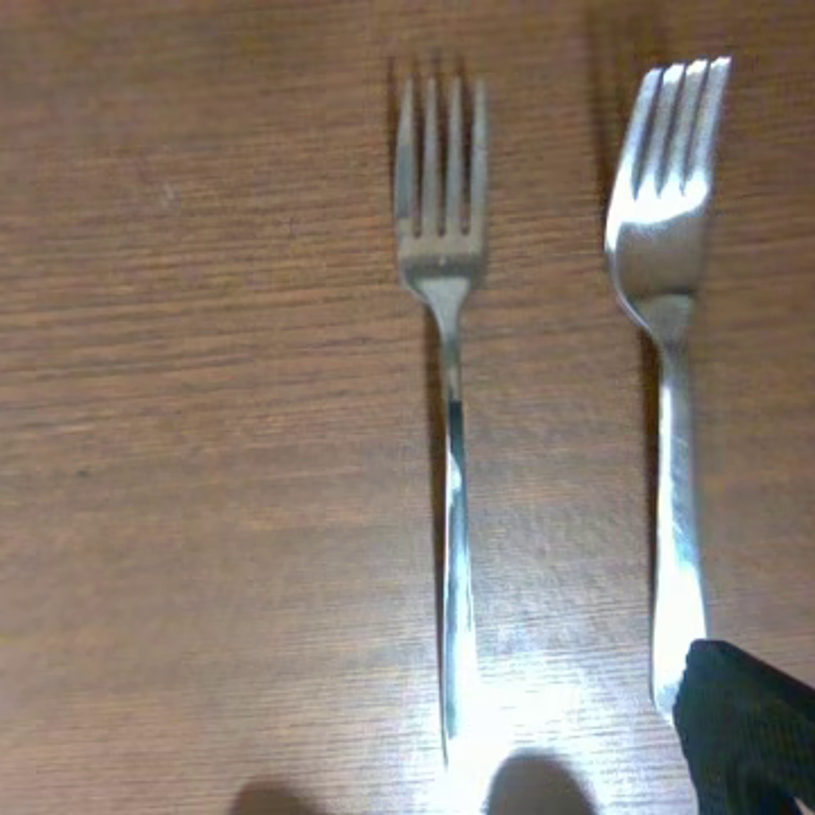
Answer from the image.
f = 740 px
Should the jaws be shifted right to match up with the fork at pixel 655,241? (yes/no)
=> Yes.
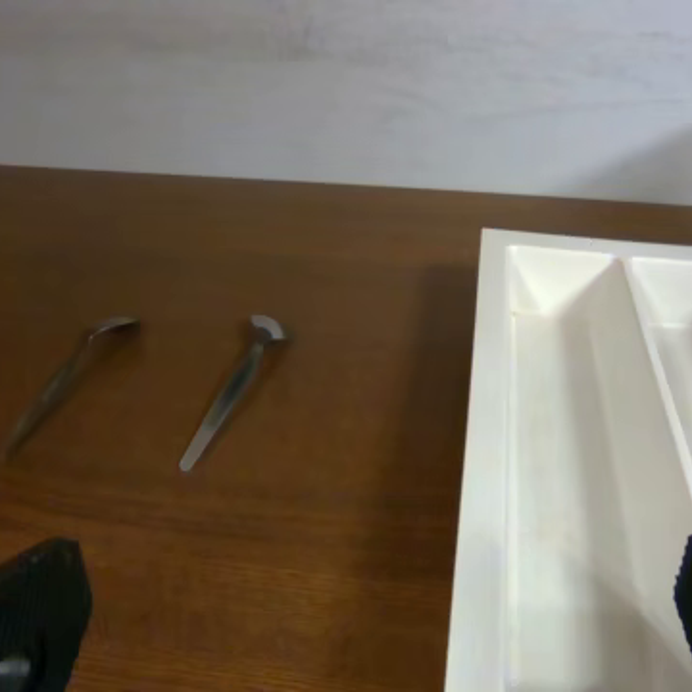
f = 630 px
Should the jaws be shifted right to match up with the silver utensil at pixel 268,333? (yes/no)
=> No.
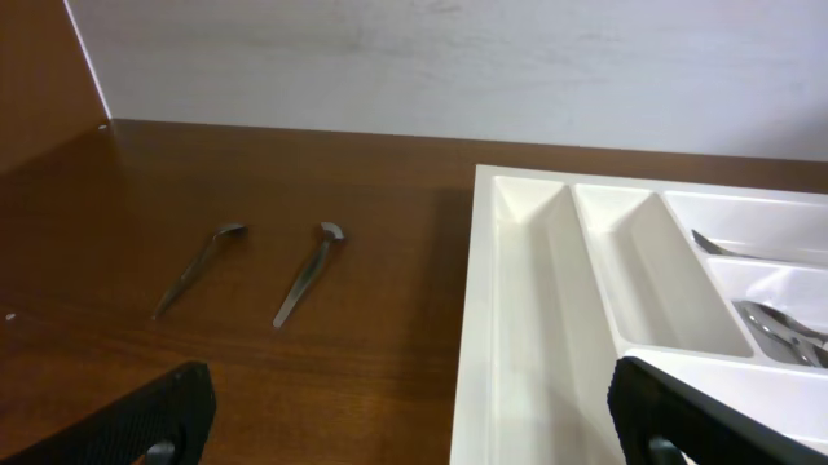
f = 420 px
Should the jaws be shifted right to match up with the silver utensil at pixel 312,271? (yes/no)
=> No.
